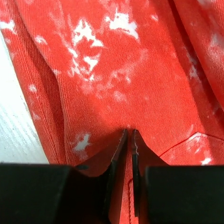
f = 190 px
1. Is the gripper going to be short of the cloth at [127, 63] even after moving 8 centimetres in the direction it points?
No.
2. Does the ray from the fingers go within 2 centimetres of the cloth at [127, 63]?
No.
